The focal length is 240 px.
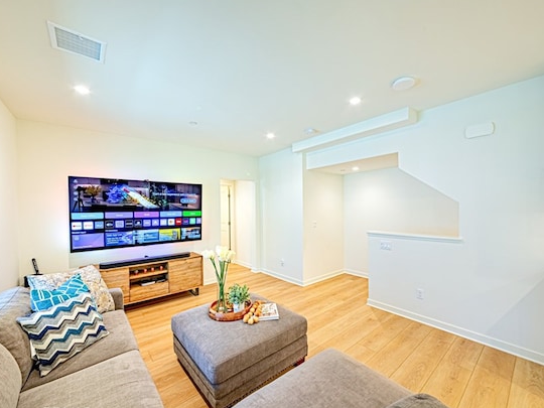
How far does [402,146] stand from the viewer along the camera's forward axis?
3023 mm

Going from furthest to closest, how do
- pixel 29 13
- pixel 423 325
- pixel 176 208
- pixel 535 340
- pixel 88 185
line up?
pixel 176 208, pixel 88 185, pixel 423 325, pixel 535 340, pixel 29 13

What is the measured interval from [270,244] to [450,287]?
3.16 meters

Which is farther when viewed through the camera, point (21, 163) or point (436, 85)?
point (21, 163)

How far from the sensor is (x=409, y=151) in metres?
2.96

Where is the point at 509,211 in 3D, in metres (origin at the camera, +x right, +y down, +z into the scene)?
(2.30, 0.07, 2.26)

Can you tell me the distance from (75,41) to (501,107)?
11.9 feet

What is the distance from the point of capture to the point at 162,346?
245 cm

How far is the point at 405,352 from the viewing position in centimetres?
229

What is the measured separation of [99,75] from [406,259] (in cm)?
377

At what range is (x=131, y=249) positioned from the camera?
12.1 ft

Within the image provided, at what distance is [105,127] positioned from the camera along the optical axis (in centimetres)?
333

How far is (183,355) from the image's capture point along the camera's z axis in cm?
198

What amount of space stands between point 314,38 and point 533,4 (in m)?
1.23

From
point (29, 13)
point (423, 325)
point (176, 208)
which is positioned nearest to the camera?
point (29, 13)

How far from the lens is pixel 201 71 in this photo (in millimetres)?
1973

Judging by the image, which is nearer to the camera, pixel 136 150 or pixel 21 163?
pixel 21 163

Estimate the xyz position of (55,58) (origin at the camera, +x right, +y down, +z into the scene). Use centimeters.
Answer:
(-160, -107, 181)

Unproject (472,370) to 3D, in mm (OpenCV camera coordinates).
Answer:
(1745, 1443, 2013)

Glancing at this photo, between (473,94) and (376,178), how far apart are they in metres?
2.23

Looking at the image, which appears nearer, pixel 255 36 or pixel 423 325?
pixel 255 36

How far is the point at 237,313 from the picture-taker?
6.64 ft

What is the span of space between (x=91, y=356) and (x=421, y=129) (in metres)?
3.77
